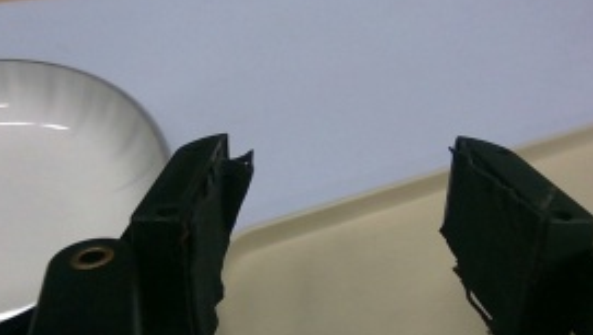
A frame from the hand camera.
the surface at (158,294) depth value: 76 mm.
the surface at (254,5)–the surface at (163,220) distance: 310 mm.
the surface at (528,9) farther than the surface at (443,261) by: 156 mm.
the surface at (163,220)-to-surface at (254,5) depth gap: 281 mm.
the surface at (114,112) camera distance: 244 mm.
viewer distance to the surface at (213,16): 341 mm.
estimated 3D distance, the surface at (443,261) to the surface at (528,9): 265 mm.
